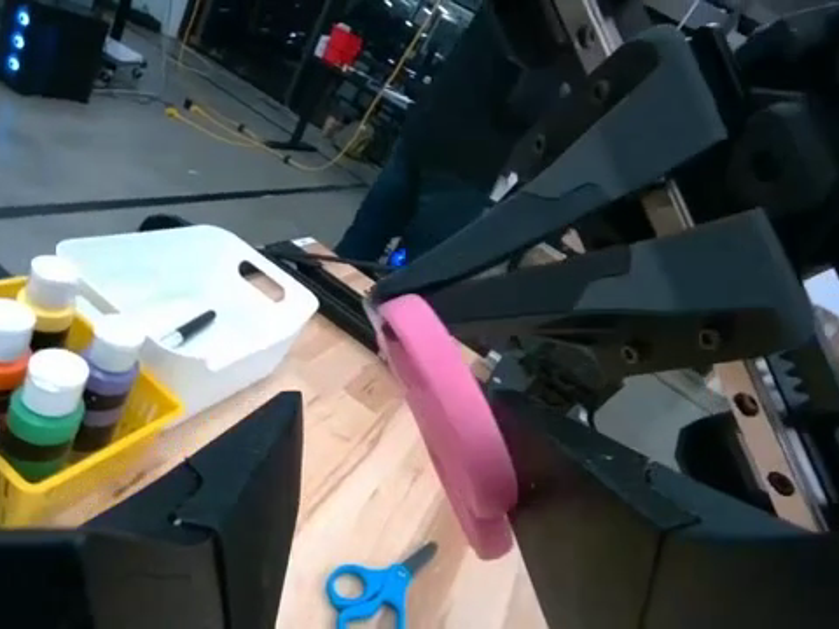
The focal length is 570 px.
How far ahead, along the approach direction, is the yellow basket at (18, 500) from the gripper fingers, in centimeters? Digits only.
12.9
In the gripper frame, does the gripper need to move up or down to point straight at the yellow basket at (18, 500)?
down
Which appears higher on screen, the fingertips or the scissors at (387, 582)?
The fingertips.
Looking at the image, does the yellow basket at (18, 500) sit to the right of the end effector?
Nope.
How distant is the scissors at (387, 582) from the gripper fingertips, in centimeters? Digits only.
32.0
